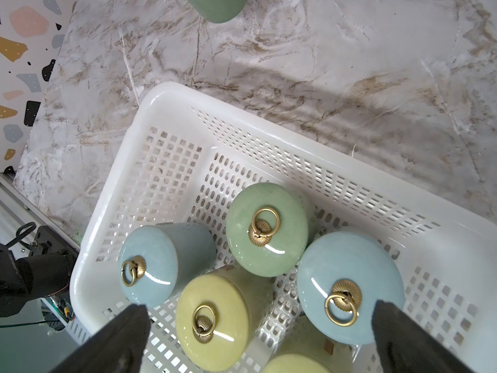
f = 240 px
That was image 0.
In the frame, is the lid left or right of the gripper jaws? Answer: right
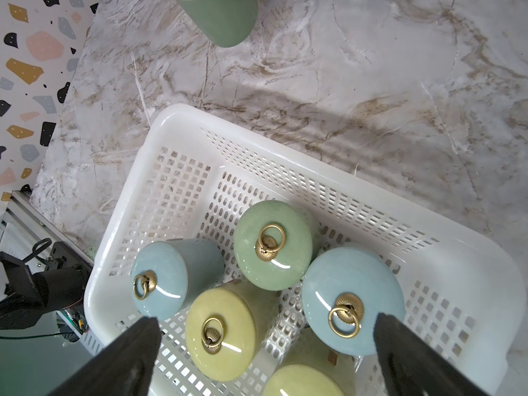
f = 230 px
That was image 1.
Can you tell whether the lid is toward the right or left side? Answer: right
